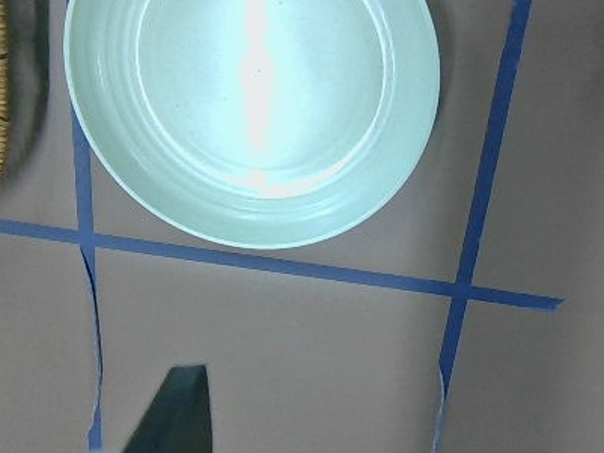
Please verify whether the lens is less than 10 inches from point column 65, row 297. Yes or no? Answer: no
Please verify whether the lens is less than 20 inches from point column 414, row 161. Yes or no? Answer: yes
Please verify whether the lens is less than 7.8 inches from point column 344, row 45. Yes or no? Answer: no
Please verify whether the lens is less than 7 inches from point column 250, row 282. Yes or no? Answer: no
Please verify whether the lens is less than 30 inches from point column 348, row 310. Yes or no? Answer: yes
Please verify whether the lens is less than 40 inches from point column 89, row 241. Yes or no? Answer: yes
